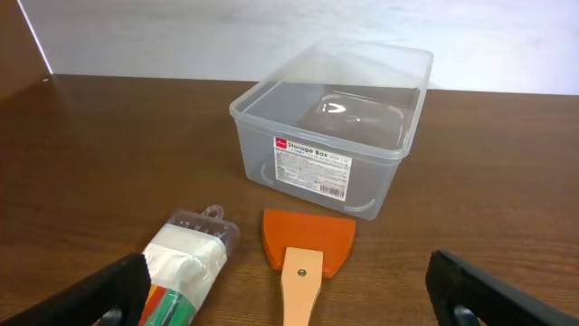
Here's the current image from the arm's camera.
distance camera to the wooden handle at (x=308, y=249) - 27 cm
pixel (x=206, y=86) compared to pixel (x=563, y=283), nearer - Pixel (x=563, y=283)
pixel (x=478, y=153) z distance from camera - 42 cm
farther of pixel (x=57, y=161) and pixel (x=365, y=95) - Pixel (x=365, y=95)
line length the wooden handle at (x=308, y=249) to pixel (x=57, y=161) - 35 cm
